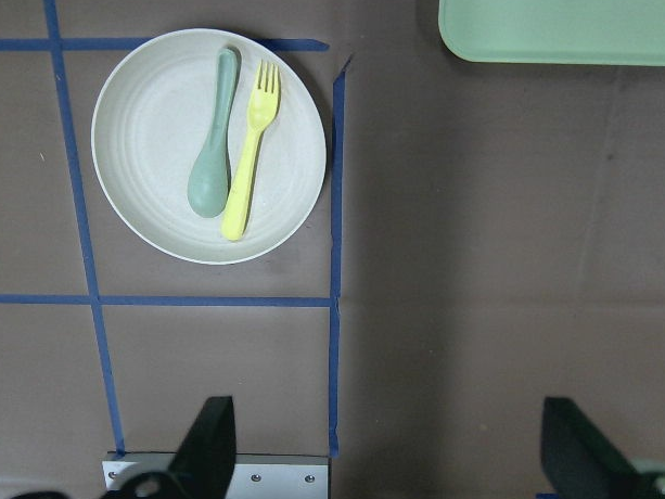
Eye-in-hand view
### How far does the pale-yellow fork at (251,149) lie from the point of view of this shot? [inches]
18in

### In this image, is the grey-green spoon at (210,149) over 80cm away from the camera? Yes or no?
No

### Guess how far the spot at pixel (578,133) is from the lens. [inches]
18in

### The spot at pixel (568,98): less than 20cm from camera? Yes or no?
No

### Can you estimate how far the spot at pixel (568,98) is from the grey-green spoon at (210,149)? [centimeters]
32cm

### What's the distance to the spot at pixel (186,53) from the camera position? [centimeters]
42cm

